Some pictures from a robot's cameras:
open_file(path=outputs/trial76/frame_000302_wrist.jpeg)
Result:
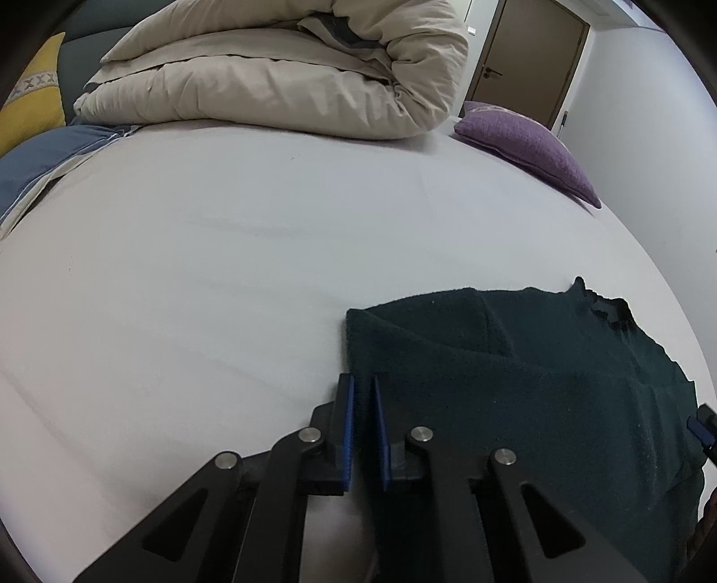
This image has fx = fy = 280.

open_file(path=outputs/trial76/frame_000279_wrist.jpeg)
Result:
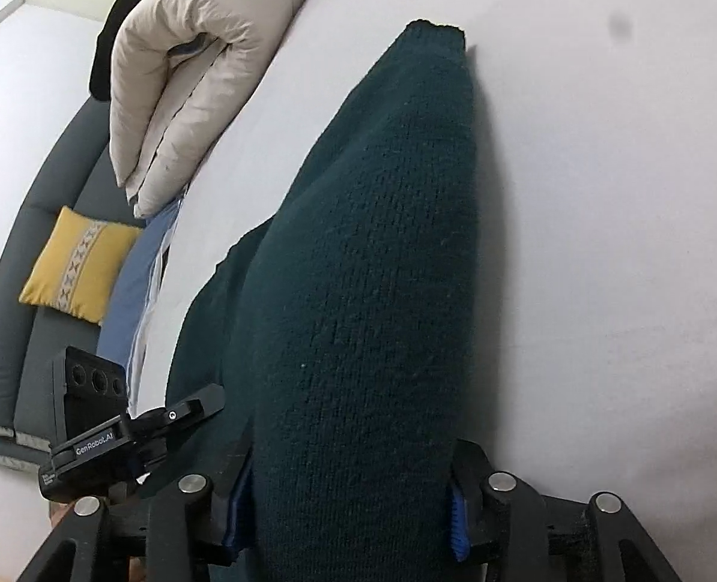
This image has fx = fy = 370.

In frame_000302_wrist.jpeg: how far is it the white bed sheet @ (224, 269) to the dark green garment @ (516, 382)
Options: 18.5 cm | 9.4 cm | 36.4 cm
18.5 cm
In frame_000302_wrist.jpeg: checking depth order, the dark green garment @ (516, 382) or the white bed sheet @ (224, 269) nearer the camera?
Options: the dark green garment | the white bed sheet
the dark green garment
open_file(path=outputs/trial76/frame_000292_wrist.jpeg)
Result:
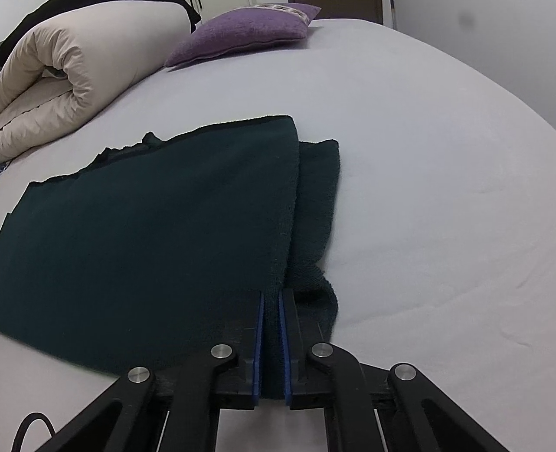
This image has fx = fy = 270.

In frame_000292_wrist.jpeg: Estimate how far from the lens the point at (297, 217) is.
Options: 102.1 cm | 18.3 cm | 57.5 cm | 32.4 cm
18.3 cm
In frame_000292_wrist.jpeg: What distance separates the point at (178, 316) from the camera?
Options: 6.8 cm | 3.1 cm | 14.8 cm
14.8 cm
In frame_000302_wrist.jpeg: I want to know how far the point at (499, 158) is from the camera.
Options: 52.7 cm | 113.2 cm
52.7 cm
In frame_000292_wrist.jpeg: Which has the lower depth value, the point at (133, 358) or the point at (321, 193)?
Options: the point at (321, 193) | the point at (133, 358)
the point at (133, 358)
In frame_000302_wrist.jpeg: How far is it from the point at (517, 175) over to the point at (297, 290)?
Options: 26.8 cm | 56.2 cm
56.2 cm
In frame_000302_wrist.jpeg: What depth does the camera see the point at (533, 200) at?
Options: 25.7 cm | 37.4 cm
37.4 cm
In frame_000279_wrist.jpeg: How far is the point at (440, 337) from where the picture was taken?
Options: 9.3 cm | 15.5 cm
9.3 cm
